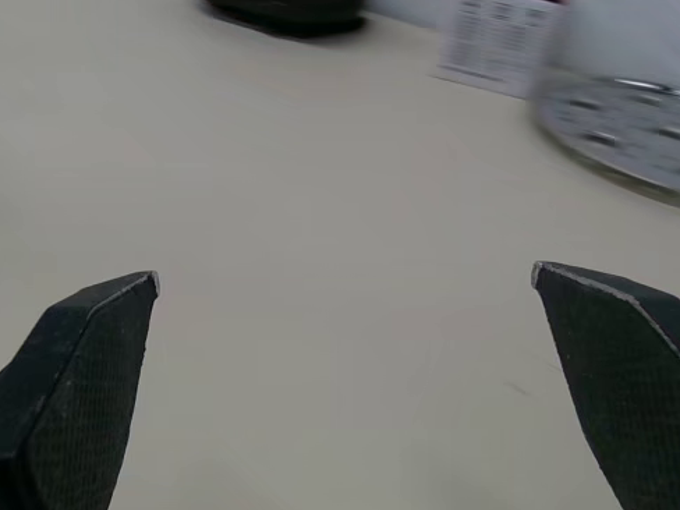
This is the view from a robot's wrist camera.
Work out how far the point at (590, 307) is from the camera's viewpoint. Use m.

0.088 m from the camera.

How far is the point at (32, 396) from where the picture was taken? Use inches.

Roughly 2.4 in from the viewpoint.

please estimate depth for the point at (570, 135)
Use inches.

It's roughly 17.6 in from the lens.

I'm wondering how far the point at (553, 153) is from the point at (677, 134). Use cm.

~12.2 cm

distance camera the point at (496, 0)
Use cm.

Depth: 50.5 cm.

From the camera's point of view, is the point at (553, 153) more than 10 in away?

yes

